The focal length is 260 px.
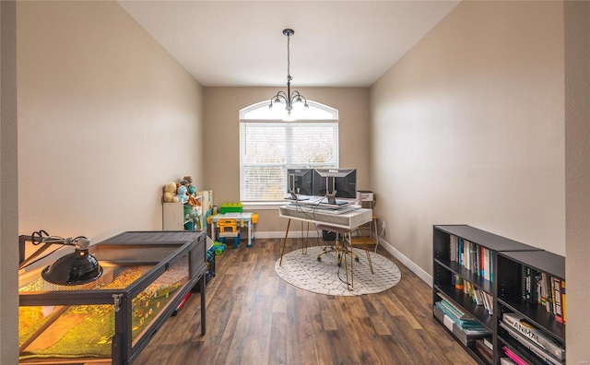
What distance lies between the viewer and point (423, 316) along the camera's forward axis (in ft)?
7.42

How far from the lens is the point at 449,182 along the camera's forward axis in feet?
8.21

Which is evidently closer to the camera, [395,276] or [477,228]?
[477,228]

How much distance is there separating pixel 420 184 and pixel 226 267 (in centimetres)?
270

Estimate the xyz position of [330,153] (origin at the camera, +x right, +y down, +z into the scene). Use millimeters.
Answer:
(679, -555, 4887)

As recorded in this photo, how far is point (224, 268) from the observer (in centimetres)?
342

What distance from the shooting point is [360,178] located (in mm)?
4863

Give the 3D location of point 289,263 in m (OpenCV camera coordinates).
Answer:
(-0.08, 1.12, 3.56)

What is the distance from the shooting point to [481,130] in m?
2.10

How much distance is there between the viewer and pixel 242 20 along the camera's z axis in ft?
8.48

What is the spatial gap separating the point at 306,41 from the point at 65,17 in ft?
7.21

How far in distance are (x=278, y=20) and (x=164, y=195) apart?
2338 mm

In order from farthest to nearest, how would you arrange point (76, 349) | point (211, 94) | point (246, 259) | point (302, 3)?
point (211, 94), point (246, 259), point (302, 3), point (76, 349)

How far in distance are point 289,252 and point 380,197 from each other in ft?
5.76

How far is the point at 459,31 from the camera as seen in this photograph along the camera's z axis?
2.35 metres

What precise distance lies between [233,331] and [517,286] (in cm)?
203

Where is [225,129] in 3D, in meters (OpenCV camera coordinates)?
(-1.29, -0.99, 4.75)

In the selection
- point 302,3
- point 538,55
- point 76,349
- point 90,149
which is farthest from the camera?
point 302,3

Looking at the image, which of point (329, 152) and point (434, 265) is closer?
point (434, 265)

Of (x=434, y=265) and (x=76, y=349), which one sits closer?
(x=76, y=349)

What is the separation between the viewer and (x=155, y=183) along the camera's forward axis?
9.59 ft

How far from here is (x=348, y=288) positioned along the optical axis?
2783mm

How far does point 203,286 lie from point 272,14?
8.42 feet
